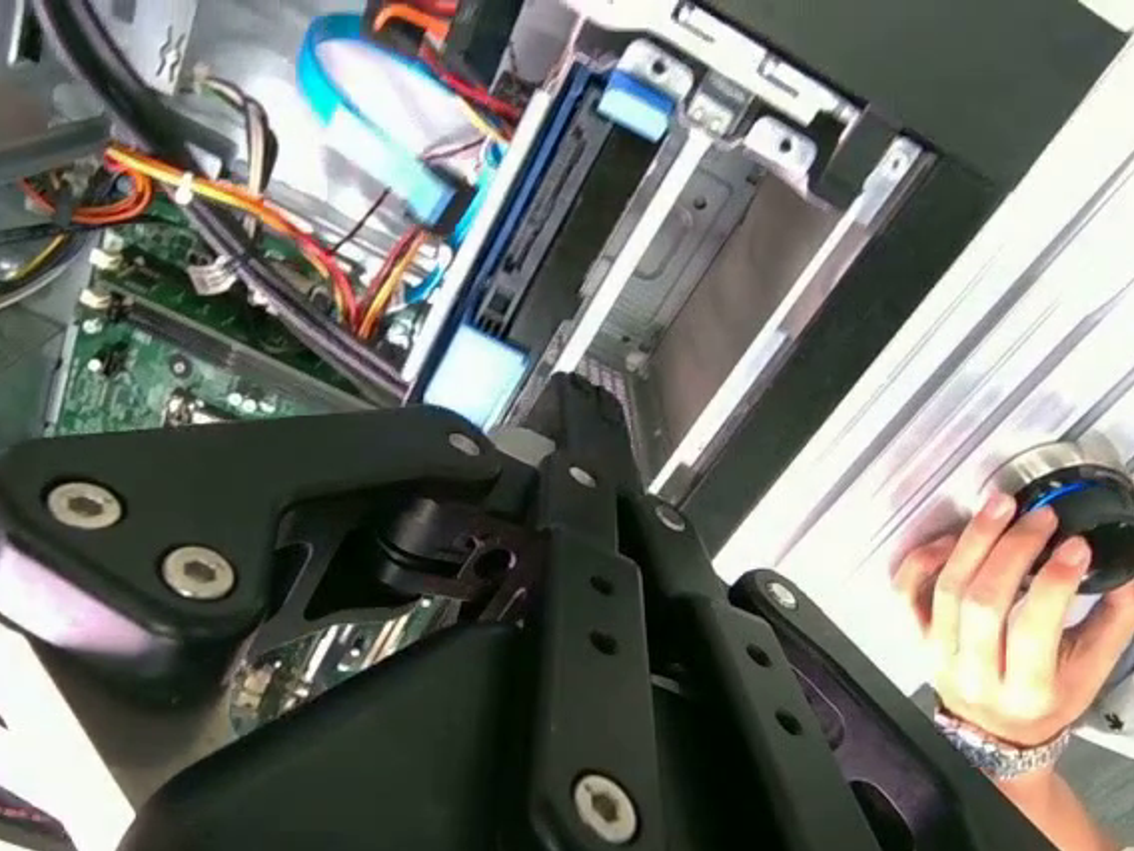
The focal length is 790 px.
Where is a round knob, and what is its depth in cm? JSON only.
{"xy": [1083, 512], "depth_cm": 37.0}
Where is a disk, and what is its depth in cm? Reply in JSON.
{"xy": [514, 222], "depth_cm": 21.0}
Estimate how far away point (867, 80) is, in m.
0.166
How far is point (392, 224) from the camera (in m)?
0.361
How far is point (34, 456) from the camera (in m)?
0.074
